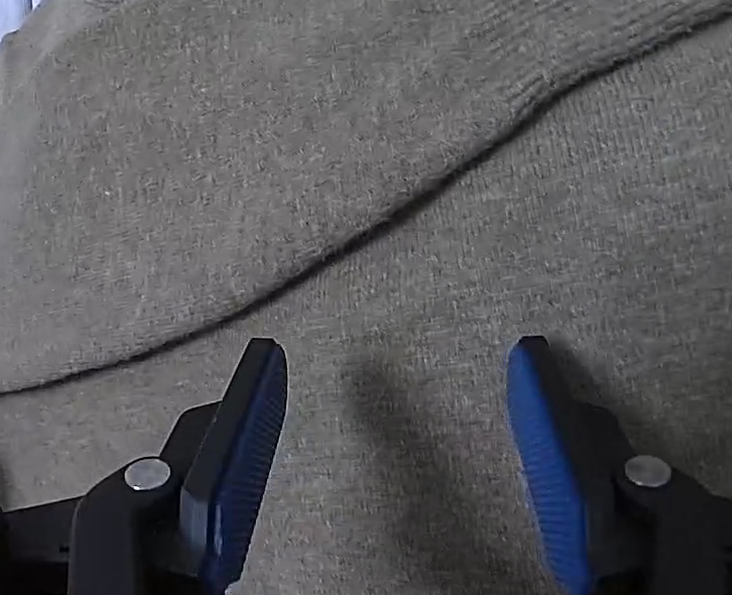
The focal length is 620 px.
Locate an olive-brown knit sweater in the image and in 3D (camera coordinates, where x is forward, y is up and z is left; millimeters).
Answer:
[612,137], at (114, 31, -49)

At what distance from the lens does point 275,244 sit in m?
0.16

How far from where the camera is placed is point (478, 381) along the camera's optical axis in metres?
0.13

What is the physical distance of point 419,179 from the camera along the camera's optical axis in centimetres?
13.3

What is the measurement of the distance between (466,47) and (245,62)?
0.238ft

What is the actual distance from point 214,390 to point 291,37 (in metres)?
0.10

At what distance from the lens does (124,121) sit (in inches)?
7.90

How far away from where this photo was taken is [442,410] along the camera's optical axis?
0.435 ft

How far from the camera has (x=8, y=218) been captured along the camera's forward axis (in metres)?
0.24

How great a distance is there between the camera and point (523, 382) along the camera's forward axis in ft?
0.35

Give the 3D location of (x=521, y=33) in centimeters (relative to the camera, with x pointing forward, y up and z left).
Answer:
(12.6, 5.8, -3.4)

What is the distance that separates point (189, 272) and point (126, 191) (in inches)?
1.76

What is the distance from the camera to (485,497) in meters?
0.13

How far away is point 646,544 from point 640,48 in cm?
9.5

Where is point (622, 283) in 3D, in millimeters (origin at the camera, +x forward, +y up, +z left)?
(112, 2, -49)

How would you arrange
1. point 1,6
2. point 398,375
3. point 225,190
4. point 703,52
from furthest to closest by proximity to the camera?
point 1,6, point 225,190, point 398,375, point 703,52

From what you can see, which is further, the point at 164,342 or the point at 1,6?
the point at 1,6

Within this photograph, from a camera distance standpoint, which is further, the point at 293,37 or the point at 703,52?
the point at 293,37
